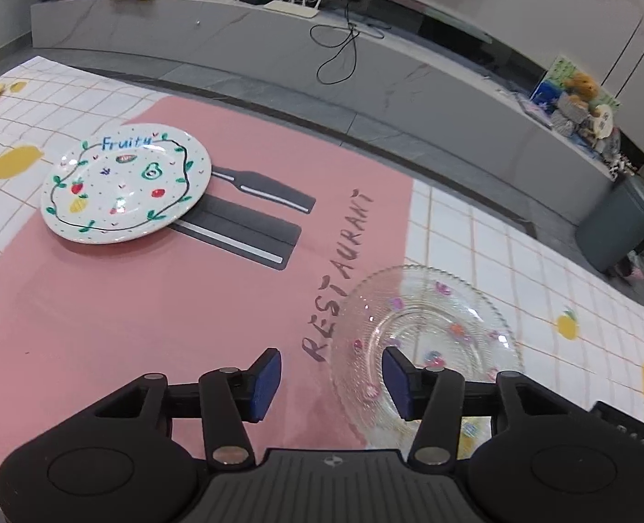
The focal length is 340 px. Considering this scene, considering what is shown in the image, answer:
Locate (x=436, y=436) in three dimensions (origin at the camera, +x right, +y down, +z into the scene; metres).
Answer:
(0.024, 0.037, 0.064)

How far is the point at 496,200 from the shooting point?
1.15 meters

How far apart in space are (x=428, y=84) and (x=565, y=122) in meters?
0.61

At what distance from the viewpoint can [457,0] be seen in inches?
38.44

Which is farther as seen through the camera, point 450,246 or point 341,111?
point 341,111

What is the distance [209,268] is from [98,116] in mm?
243

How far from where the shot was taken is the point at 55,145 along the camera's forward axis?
249 millimetres

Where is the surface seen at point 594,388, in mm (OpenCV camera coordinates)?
(267, 123, 240)

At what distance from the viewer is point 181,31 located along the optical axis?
1.10m

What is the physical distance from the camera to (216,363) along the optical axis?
0.18 m

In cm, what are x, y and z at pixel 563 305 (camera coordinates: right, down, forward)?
(25.3, 4.4, 29.5)

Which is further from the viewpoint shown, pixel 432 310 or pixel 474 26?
pixel 474 26

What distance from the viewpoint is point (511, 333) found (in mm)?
252

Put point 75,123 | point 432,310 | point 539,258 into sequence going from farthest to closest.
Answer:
point 539,258 → point 75,123 → point 432,310

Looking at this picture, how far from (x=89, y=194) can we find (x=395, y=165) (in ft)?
3.28

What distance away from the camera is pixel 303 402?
18.3cm

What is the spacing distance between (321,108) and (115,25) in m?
1.10

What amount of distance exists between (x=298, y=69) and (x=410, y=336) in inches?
47.77

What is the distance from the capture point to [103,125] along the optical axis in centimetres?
27.9

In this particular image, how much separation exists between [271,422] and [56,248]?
7.57 inches

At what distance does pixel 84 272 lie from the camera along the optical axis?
0.19m

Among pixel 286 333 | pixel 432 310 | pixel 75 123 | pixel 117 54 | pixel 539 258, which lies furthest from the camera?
pixel 117 54

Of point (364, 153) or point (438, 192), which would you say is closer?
point (438, 192)
